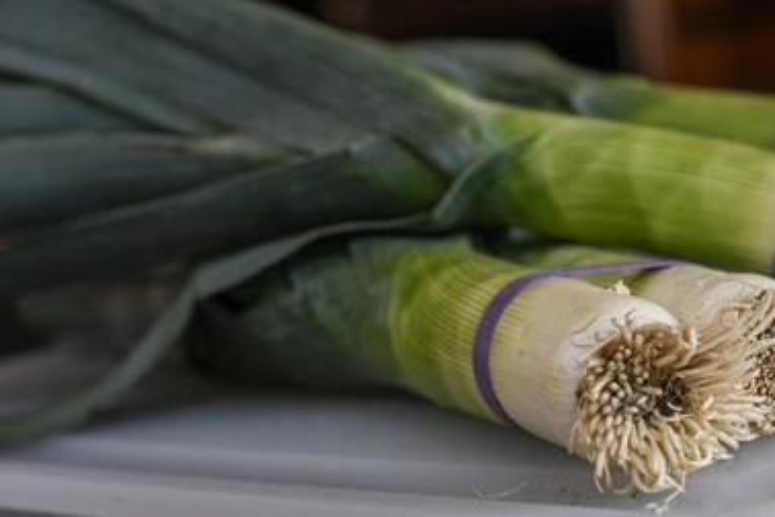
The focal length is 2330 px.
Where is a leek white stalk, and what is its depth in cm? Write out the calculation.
Location: (534, 353)
Endpoints: (210, 304), (755, 411)
Apparent span = sqrt((755 - 210)**2 + (411 - 304)**2) = 555 px
Real span ~ 14.4 cm
Depth = focal length * real span / apparent span = 2330 * 14.4 / 555 = 60.5 cm
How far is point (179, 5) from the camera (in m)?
0.764
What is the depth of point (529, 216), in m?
0.697
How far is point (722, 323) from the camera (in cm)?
57.0
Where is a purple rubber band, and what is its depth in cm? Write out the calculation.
Location: (505, 302)
Endpoints: (474, 366), (677, 261)
Apparent span = sqrt((677 - 474)**2 + (366 - 261)**2) = 229 px
Real span ~ 6.1 cm
Depth = focal length * real span / apparent span = 2330 * 6.1 / 229 = 62.1 cm
